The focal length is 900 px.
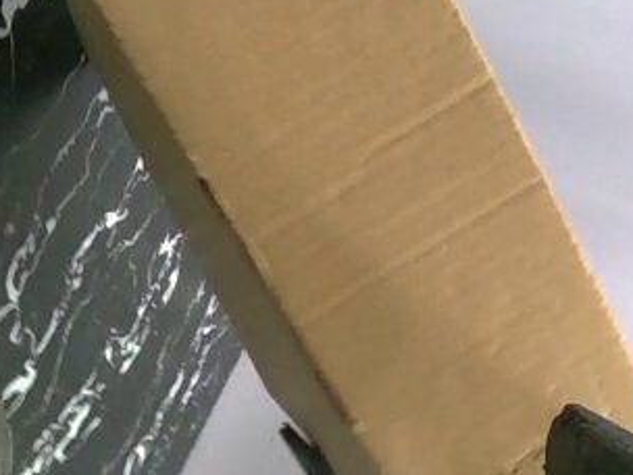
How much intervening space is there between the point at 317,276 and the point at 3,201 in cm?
25.7

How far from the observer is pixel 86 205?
1.521 ft

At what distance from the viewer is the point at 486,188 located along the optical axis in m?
0.186

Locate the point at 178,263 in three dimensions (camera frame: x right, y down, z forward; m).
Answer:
(-0.092, 0.018, 0.598)

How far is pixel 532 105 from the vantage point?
2.911 ft

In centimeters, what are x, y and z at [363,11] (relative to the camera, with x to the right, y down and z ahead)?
(0.9, -4.3, 17.8)

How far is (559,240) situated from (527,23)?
30.17 inches

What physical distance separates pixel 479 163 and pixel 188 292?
46.8cm

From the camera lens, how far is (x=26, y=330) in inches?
17.87

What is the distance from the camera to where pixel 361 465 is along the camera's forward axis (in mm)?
209

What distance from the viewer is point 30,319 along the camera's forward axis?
1.492 feet

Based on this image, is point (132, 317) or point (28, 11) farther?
point (132, 317)

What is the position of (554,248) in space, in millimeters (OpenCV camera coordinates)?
(50, 3, 190)

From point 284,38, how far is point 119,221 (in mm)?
344

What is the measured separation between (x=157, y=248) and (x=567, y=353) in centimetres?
40.1

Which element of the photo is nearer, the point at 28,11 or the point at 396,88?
the point at 396,88

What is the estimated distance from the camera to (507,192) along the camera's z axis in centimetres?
18.6

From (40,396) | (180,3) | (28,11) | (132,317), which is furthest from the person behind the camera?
(132,317)

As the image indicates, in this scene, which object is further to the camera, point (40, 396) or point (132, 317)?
point (132, 317)

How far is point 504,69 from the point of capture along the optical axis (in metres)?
0.898

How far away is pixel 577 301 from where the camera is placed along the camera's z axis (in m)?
0.192

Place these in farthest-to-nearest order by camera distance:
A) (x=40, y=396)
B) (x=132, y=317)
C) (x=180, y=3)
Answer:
(x=132, y=317) → (x=40, y=396) → (x=180, y=3)

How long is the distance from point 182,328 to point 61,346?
160 mm
